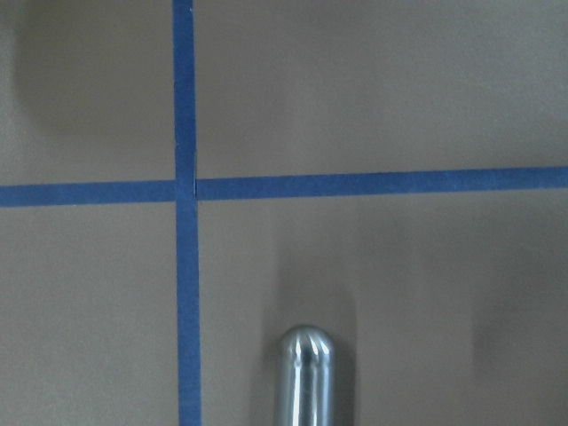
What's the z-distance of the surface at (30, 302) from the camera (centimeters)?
18.6 centimetres

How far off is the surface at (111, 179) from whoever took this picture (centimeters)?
18.9 centimetres

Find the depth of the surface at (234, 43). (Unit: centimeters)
19.2 centimetres

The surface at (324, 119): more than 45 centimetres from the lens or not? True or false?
False

